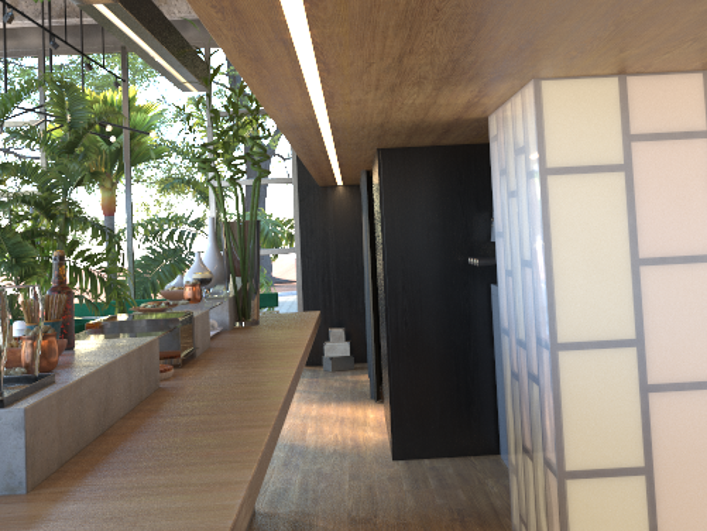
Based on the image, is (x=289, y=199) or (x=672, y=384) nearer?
(x=672, y=384)

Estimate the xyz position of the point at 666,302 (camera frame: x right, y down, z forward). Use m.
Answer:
(1.17, 0.14, 4.70)

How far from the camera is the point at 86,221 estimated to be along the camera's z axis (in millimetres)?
11146

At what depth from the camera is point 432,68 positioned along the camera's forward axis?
423cm

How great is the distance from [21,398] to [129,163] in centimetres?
1234

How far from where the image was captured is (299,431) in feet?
32.0

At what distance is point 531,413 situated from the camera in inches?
210

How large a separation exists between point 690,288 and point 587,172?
1.89 ft

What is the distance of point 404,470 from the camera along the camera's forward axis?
7.96 metres

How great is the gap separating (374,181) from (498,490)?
3.09 meters

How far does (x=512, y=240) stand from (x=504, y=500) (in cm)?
194

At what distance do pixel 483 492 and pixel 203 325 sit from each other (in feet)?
9.02

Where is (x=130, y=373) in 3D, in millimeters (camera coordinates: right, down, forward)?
(-587, 279, 3381)

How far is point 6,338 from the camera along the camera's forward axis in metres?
2.40

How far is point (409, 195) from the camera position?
827cm

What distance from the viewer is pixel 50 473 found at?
249 centimetres

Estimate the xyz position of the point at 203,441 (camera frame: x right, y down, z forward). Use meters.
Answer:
(-0.32, 0.38, 2.79)

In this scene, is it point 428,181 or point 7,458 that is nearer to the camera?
point 7,458

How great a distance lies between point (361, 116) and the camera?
19.3 ft

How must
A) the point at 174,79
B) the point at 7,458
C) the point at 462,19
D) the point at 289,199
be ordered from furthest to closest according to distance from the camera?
the point at 289,199 → the point at 174,79 → the point at 462,19 → the point at 7,458

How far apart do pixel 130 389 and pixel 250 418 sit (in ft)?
1.45

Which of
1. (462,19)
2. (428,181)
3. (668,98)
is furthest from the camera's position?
(428,181)

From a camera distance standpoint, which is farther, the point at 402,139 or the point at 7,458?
the point at 402,139
